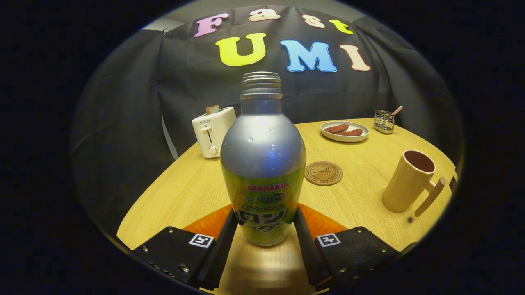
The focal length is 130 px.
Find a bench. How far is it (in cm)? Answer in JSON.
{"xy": [361, 205], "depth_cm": 17.9}
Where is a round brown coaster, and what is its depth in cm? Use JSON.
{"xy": [324, 173], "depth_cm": 28.4}
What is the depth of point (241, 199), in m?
0.091
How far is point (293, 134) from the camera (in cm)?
8.6
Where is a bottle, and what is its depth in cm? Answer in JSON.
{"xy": [262, 164], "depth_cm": 7.7}
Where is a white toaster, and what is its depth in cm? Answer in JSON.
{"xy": [213, 131], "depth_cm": 39.5}
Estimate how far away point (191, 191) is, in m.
0.291
